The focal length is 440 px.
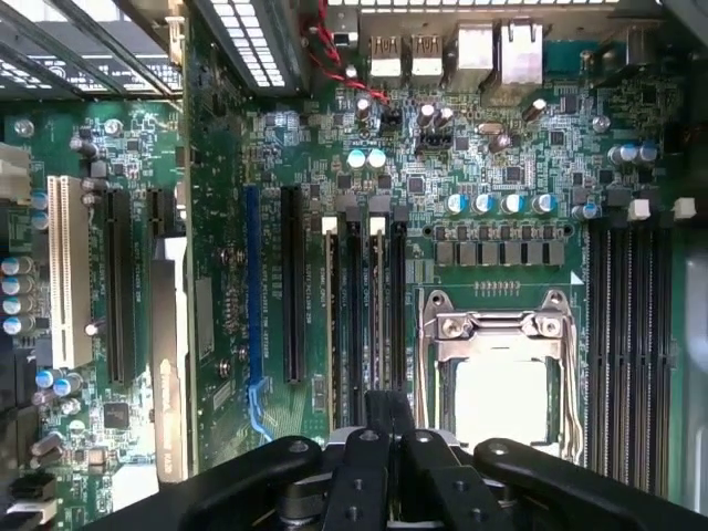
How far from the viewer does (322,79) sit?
0.201 metres

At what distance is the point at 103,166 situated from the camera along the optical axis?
7.94 inches

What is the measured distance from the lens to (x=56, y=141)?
7.98 inches

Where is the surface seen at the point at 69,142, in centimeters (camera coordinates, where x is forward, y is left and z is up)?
(20.3, 13.4, 6.0)

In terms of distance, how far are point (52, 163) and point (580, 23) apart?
0.791ft

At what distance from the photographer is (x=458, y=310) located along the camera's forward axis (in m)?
0.205

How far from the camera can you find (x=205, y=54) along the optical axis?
5.75 inches

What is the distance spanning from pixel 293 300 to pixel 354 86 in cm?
10.3

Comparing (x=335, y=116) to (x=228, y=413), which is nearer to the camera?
(x=228, y=413)

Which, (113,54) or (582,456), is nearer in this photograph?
(113,54)

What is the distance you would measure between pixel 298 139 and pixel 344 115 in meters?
0.025

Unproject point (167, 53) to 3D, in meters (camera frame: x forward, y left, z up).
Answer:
(0.150, 0.064, 0.075)

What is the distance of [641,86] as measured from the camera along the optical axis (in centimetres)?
20.4

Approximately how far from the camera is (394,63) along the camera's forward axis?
186 mm

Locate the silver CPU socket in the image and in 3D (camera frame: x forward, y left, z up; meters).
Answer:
(505, 376), at (0.201, -0.070, -0.049)

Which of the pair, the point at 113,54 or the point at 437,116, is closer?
the point at 113,54

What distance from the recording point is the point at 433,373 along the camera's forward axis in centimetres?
20.4

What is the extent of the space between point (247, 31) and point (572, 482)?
156 millimetres
